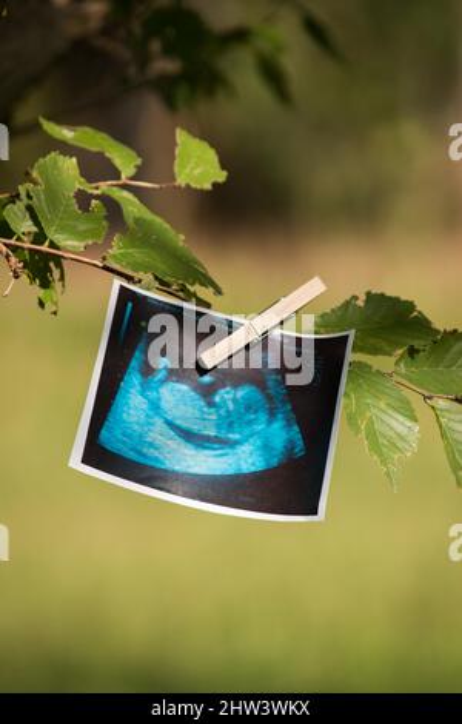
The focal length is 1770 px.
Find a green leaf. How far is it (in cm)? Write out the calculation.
Pixel: (381, 416)
Edges: (356, 362), (395, 484)
Apparent size = √((395 − 356)² + (484 − 362)²) = 128 px
Actual size ≈ 6.3 cm
Depth = focal length × actual size ÷ apparent size = 1770 × 6.3 ÷ 128 = 87.1 cm
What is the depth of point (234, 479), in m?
0.88
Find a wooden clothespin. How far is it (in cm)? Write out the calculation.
Pixel: (261, 324)
Edges: (199, 365), (322, 282)
Apparent size = √((322 − 199)² + (365 − 282)²) = 148 px
Actual size ≈ 7.3 cm
Depth = focal length × actual size ÷ apparent size = 1770 × 7.3 ÷ 148 = 87.3 cm
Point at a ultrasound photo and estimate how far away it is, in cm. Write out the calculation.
Pixel: (211, 412)
Edges: (94, 378), (331, 449)
Apparent size = √((331 − 94)² + (449 − 378)²) = 247 px
Actual size ≈ 12.3 cm
Depth = focal length × actual size ÷ apparent size = 1770 × 12.3 ÷ 247 = 88.1 cm
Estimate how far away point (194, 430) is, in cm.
87.6
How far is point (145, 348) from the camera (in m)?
0.89
